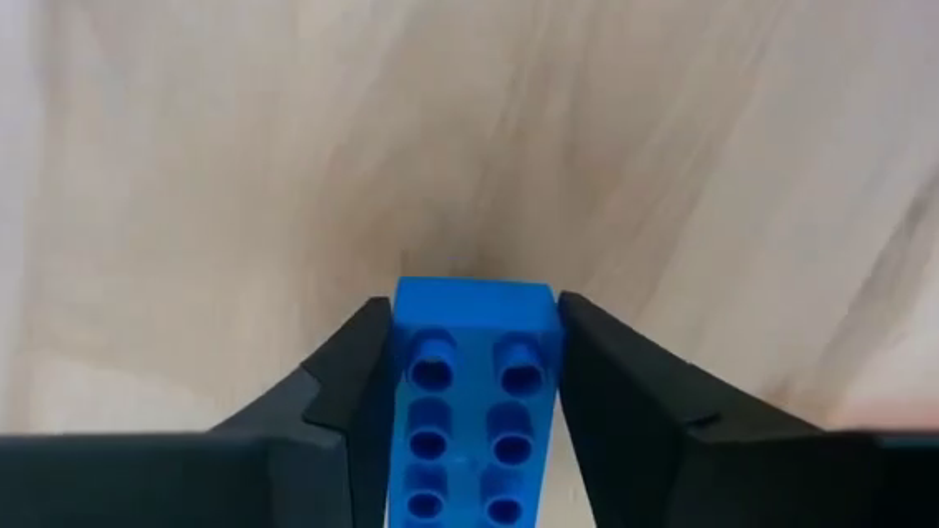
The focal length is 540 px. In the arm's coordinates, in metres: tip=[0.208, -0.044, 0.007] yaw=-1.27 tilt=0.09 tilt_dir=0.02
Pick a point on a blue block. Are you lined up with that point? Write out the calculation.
Blue block: at (471, 403)
Spot straight below the gripper: (474, 328)
Gap right in the picture ≈ -0.002 m
Gap up in the picture ≈ -0.008 m
Picture right, in the arm's axes = (cos(yaw), sin(yaw)) = (cos(-1.27), sin(-1.27)) = (0.296, -0.955)
Picture up, in the arm's axes = (-sin(yaw), cos(yaw)) = (0.955, 0.296)
Move = gap right * picture right + gap up * picture up = -0.002 * (0.296, -0.955) + (-0.008) * (0.955, 0.296) = (-0.008, 0.000) m
New position = tip + move = (0.208, -0.044) + (-0.008, 0.000) = (0.200, -0.044) m
Distance to move = sqrt((-0.008)^2 + 0.000^2) = 0.008 m
Lined up (within 0.02 m)? 0.008 < 0.02, so yes
